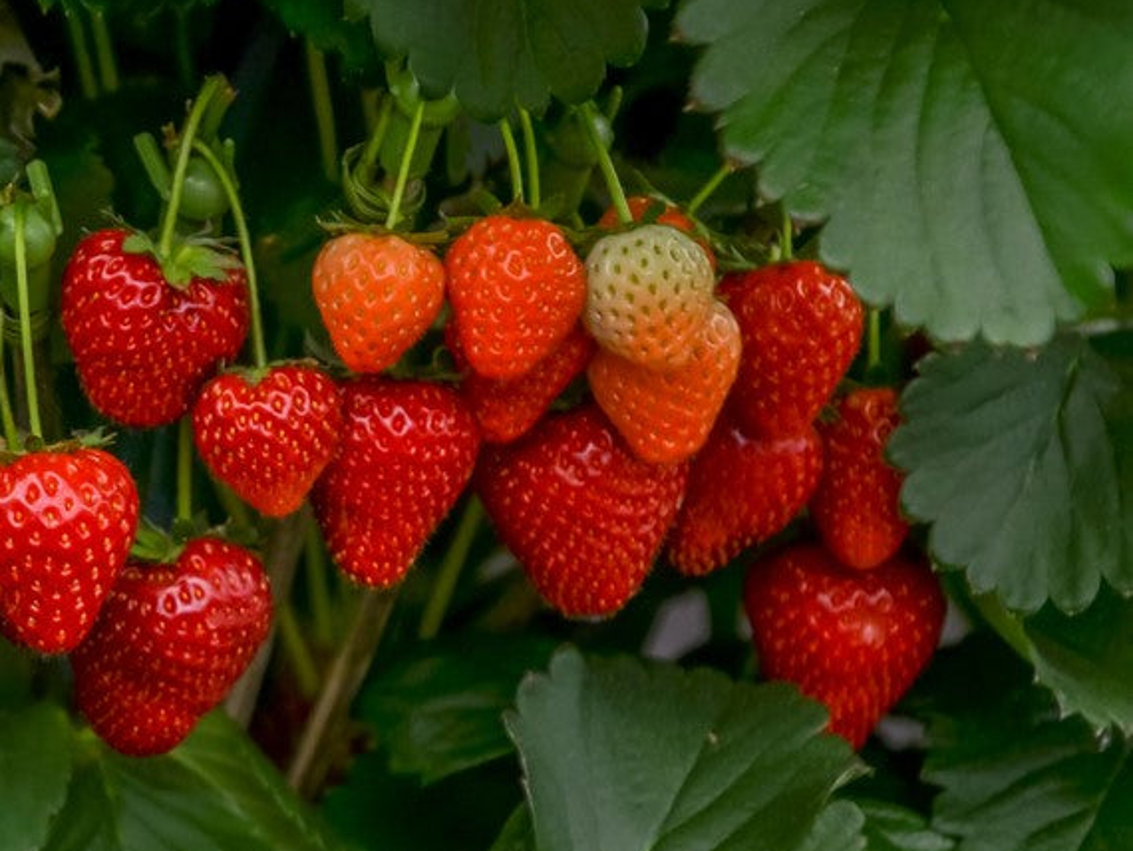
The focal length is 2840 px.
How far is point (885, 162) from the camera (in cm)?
43.6
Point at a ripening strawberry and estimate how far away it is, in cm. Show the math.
Location: (579, 510)
Edges: (525, 438), (637, 591)
Apparent span = √((637 − 525)² + (591 − 438)²) = 190 px
Real span ≈ 3.2 cm
Distance = focal length × real span ÷ apparent span = 2840 × 3.2 ÷ 190 = 47.8 cm
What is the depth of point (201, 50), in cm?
56.4
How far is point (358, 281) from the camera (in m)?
0.45
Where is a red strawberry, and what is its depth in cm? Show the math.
Location: (171, 645)
Edges: (98, 734), (249, 551)
Apparent span = √((249 − 98)² + (734 − 551)²) = 237 px
Real span ≈ 4.0 cm
Distance = focal length × real span ÷ apparent span = 2840 × 4.0 ÷ 237 = 47.9 cm
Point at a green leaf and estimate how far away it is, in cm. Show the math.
Location: (678, 776)
Edges: (507, 728), (861, 820)
Apparent span = √((861 − 507)² + (820 − 728)²) = 366 px
Real span ≈ 6.4 cm
Distance = focal length × real span ÷ apparent span = 2840 × 6.4 ÷ 366 = 49.7 cm
